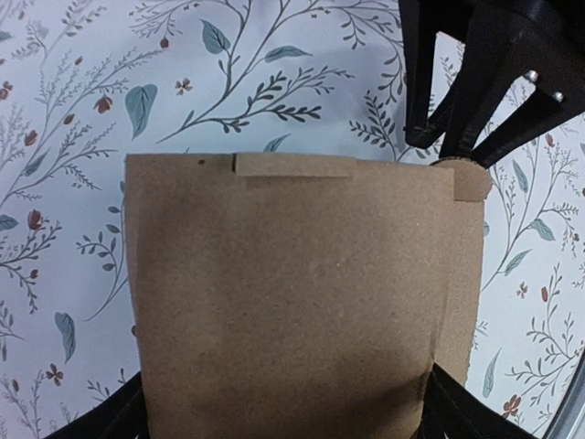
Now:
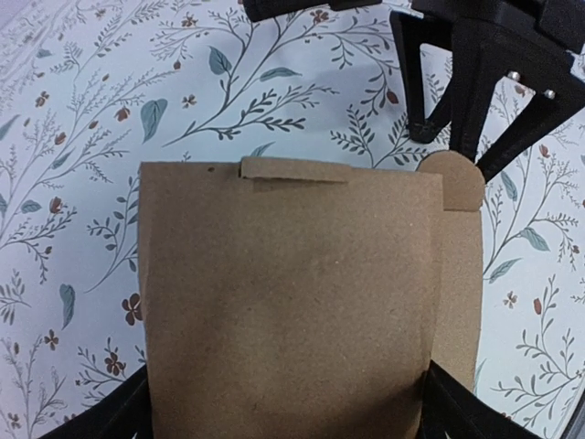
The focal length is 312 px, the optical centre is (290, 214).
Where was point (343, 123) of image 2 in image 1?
[361, 112]
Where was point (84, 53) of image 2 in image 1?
[50, 33]
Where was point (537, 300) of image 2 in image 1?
[544, 288]
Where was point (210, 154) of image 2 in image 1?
[213, 149]
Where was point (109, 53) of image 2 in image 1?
[80, 31]
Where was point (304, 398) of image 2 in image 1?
moved
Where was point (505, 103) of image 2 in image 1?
[514, 90]
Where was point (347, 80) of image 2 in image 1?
[362, 62]
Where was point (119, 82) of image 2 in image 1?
[95, 66]
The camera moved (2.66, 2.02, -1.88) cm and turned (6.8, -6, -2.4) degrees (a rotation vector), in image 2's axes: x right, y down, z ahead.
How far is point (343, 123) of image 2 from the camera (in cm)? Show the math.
Same point in image 1: (361, 112)
Lens distortion: small
Corrected for the turn = (361, 112) rotated by (-6.8, 6, 2.4) degrees = (397, 153)
Parallax in x = 397 - 343 = 54 px
Pixels from centre = 397 - 290 = 107 px
Depth = (focal length * move right - pixels from centre * move ahead) / parallax = (312 * 2.66 - 107 * (-1.88)) / 54 = (829.92 - (-201.16)) / 54 = 1031.08 / 54 = 19.1 cm
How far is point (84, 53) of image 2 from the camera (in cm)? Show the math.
Same point in image 1: (50, 33)
Lens distortion: too large to triangulate
Estimated depth ~ 20.8 cm
